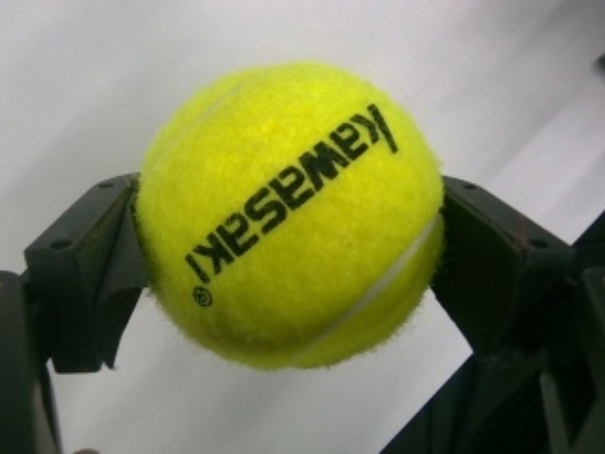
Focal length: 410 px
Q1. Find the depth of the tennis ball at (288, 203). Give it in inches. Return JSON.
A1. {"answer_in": 2.8}

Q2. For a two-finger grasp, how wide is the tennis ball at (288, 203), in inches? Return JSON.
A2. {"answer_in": 2.5}

